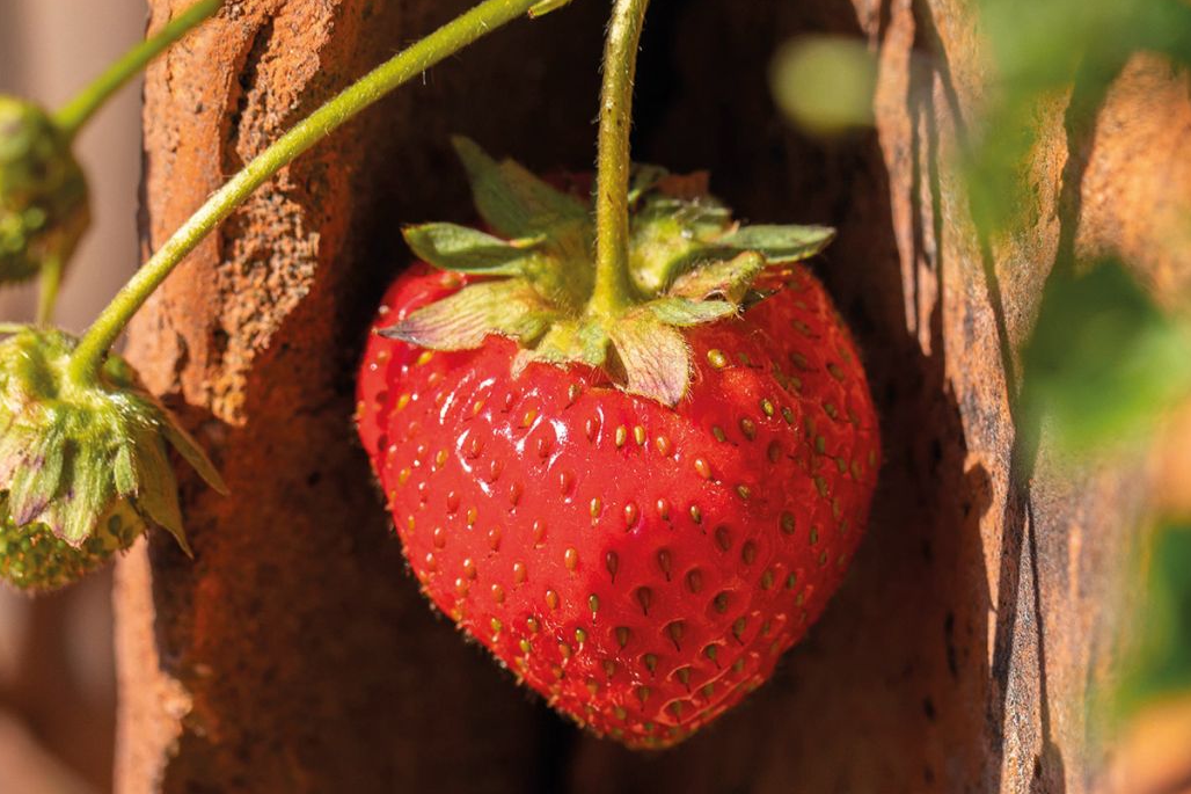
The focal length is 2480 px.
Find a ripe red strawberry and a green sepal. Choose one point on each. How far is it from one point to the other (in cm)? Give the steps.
Ripe red strawberry: at (629, 502), depth: about 15.3 cm
Green sepal: at (560, 275), depth: about 15.9 cm
Offset in the image plane: about 1.5 cm
Depth offset = 15.9 - 15.3 = 0.6 cm
Total distance = sqrt(offset in the image plane^2 + depth offset^2) = sqrt(1.5^2 + 0.6^2) = 1.6 cm
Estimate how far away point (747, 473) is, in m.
0.154
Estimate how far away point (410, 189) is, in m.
0.173
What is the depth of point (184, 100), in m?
0.160
